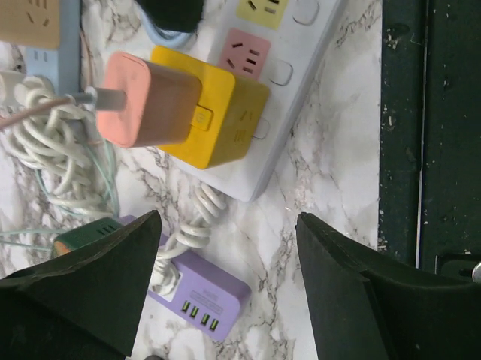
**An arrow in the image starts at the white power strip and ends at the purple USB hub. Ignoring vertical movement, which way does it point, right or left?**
left

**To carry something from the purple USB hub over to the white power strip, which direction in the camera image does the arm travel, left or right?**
right

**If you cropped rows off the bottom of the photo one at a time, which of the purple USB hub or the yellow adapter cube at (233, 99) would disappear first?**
the purple USB hub

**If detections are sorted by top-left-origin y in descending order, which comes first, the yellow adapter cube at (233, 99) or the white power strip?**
the yellow adapter cube

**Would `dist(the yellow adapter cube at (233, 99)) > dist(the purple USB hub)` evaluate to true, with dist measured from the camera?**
no

